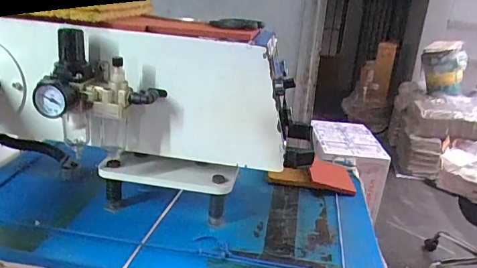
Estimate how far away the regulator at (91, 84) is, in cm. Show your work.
Endpoints: (60, 28), (165, 97)
True size: about 14.8 cm
Apparent size = sqrt((165 - 60)^2 + (97 - 28)^2) = 126 px
Focal length: about 410 px
Distance = focal length * true size / apparent size = 410 * 14.8 / 126 = 48.2 cm
